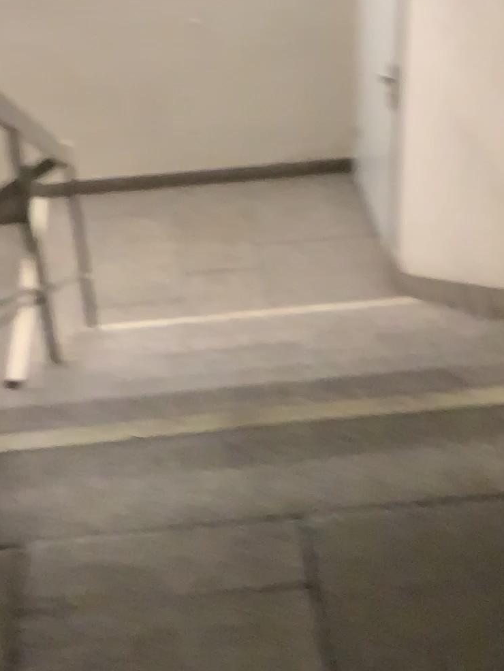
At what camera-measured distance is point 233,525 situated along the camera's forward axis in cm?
196

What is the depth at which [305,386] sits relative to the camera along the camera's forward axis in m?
2.50

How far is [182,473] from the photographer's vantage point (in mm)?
2082

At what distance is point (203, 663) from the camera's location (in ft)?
5.61

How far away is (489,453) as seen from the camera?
6.83 ft

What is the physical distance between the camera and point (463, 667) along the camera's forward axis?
1.68 meters

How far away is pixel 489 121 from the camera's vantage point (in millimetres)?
3868

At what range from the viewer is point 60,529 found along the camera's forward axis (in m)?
1.98

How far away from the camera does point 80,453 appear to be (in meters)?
2.18

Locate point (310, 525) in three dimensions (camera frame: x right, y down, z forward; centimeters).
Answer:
(10, 33, 195)
